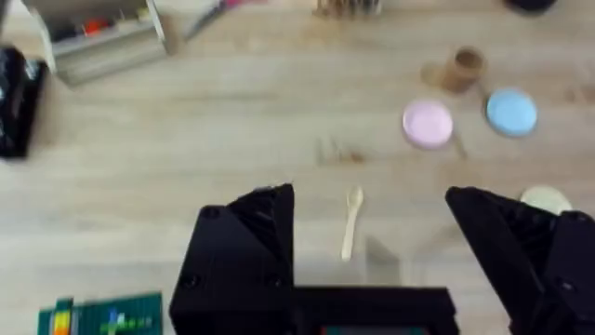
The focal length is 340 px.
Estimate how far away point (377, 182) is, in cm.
51.7
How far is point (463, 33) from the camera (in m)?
0.616
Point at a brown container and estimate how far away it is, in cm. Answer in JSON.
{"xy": [465, 68], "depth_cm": 56.1}
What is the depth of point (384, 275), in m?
0.473
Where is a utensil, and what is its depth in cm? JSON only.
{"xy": [351, 221], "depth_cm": 49.6}
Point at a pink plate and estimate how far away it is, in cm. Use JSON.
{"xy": [428, 125], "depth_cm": 54.6}
